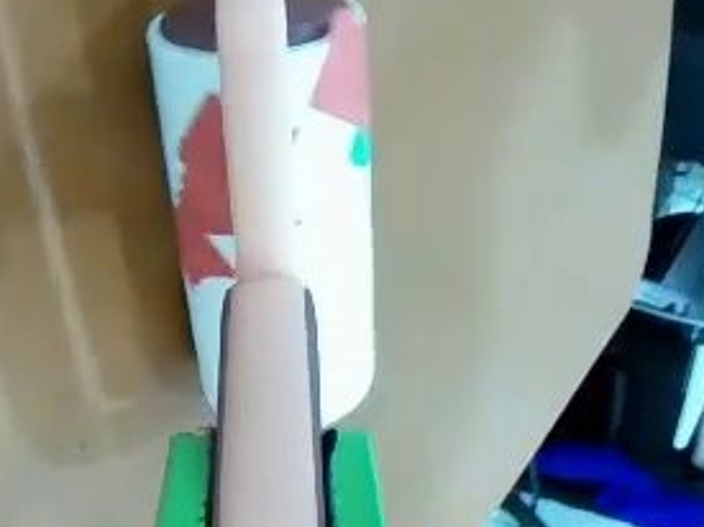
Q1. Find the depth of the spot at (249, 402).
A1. About 13 centimetres from the camera.

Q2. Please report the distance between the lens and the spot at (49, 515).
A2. 21 centimetres, roughly.

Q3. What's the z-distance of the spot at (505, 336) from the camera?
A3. The spot at (505, 336) sits about 45 centimetres away.

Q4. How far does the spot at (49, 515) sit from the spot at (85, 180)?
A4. ~8 centimetres

